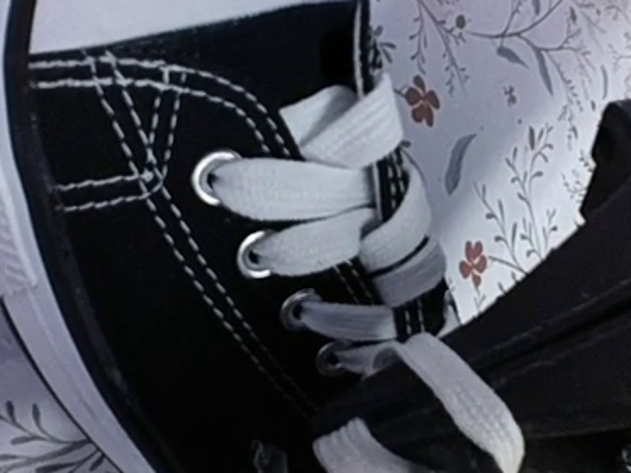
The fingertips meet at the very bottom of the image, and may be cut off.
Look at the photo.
Operator: Relative to the hand, does the shoe fall on the left or right? Answer in a sentence.
Robot: The side of the gripper that the shoe is on is the left.
Operator: up/down in my cam frame to face the shoe
Answer in a sentence.
Robot: Per the wrist feed, pointing the jaws at the shoe needs a move up.
